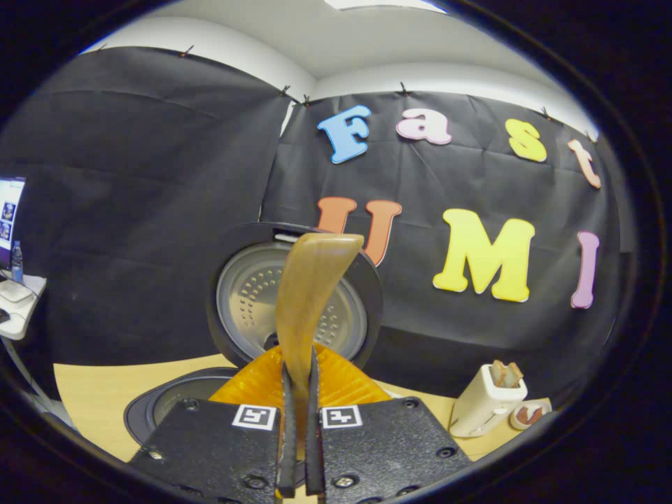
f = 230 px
Q: Please tell me the depth of the spot at pixel (209, 194) as seen from the camera.
A. 43.9 cm B. 79.4 cm
A: B
Q: What's the camera depth reading for the spot at pixel (282, 120)?
A. 158.3 cm B. 99.7 cm
A: B
Q: Answer this for the image: the spot at pixel (351, 306) closer to the camera than the spot at pixel (162, 257)?
A. No B. Yes
A: B
Q: What depth would a depth sensor at the camera report for the spot at pixel (220, 131)?
A. 78.8 cm B. 111.4 cm C. 157.3 cm
A: A
Q: What depth does the camera see the spot at pixel (248, 381) at?
A. 4.1 cm B. 8.6 cm
A: B
Q: How far back from the lens is the spot at pixel (325, 183)?
A. 20.9 cm B. 85.4 cm C. 42.2 cm
A: B
Q: How distant is the spot at pixel (325, 183) from the spot at pixel (220, 131)?
A. 360.0 cm B. 195.6 cm C. 106.3 cm D. 57.8 cm
A: D
